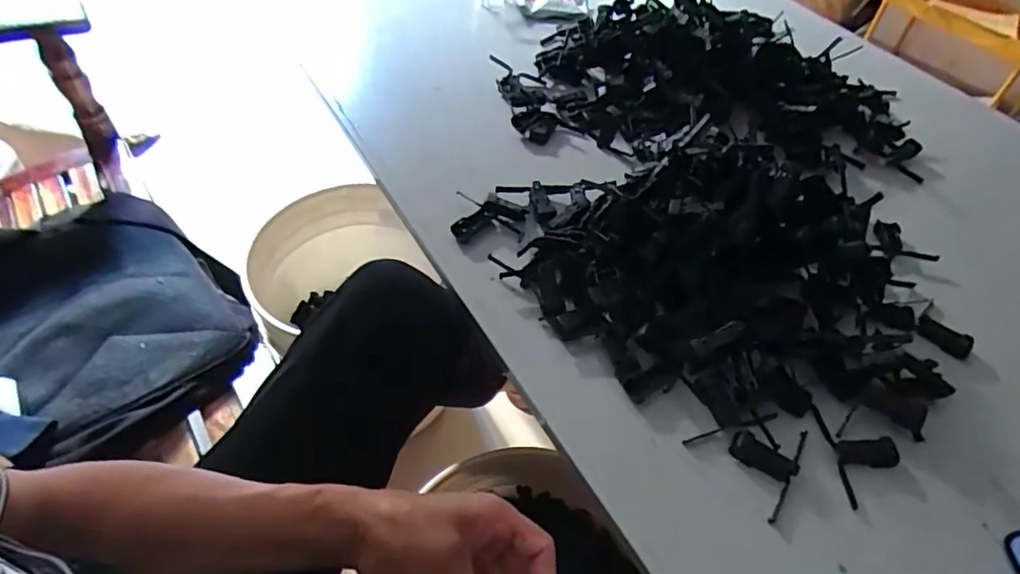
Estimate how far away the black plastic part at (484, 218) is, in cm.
60.0
